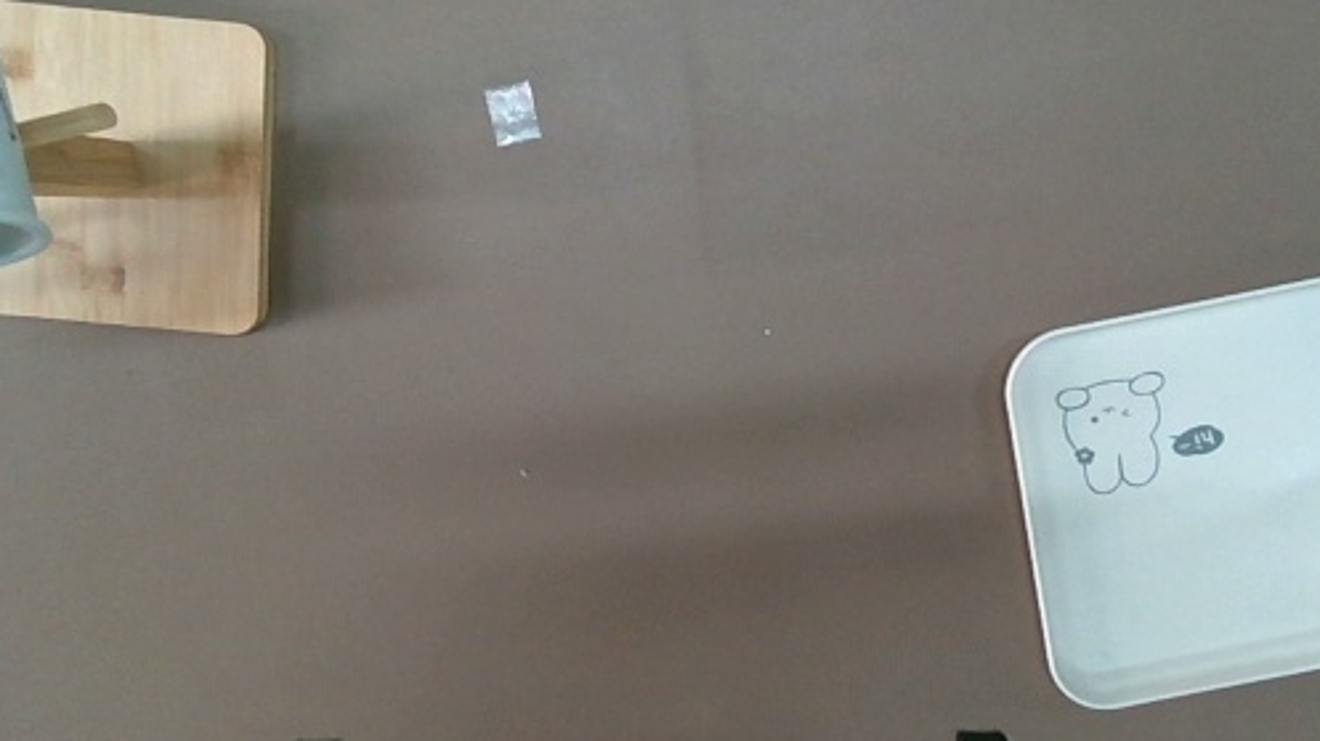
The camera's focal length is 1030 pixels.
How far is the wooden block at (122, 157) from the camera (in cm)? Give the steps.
True size ≈ 16.0 cm
Opposite edges: (107, 323), (136, 14)
Size in pixels = √((136 − 107)² + (323 − 14)²) = 310 px
Distance = focal length × true size / size in pixels = 1030 × 16.0 / 310 = 53.2 cm
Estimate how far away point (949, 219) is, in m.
0.55
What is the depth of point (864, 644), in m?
0.58
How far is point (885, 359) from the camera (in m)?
0.56
